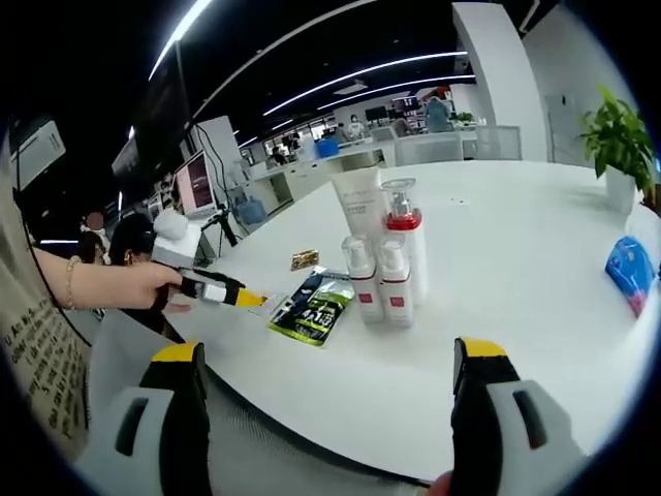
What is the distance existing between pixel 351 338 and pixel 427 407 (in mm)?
134

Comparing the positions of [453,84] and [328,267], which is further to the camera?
[453,84]

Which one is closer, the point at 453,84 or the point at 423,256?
the point at 423,256

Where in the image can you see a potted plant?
(618, 134)

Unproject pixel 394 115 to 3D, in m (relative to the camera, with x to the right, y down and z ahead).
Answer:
(1.488, -3.015, 4.142)

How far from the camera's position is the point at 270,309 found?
0.37 m

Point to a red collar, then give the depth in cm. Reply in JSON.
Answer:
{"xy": [405, 221], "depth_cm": 22.1}

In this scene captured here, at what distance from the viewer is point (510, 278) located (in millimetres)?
236

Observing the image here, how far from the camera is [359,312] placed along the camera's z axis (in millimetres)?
298

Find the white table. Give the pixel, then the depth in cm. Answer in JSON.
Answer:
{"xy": [515, 238], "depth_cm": 29.9}

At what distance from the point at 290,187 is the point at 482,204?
2.95 meters

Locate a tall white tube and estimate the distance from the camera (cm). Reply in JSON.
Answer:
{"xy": [358, 205], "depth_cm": 24.6}

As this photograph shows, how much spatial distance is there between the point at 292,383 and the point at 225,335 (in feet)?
0.58

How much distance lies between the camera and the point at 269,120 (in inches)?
187.16

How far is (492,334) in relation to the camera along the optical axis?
185mm

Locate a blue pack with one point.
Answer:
(629, 264)

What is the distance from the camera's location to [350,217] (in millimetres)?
259

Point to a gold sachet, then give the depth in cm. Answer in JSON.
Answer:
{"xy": [303, 260], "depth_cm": 48.5}

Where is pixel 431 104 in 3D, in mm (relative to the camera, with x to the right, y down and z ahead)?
(1822, -2537, 2942)

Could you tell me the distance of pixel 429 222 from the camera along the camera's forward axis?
0.46 m

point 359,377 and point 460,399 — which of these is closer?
point 460,399

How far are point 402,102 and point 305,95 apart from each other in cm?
226.0

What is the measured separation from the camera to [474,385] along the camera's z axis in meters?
0.06
